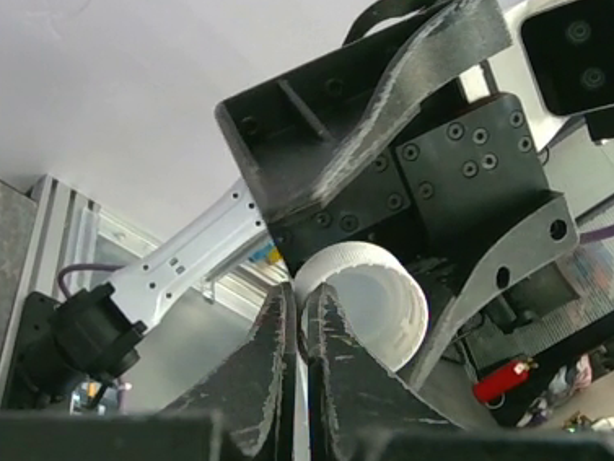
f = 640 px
**Question:** Quick one: depth of pixel (578, 344) (m)? A rough figure will do. Answer in JSON.
**Answer:** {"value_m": 3.68}

**Question:** Could you estimate how far pixel (150, 285) is from the camera (m)? A rough figure will do. Answer in JSON.
**Answer:** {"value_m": 0.60}

**Question:** Can you tell how far pixel (135, 140) is from the camera (m)? A rough figure will do. Answer in JSON.
**Answer:** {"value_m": 0.86}

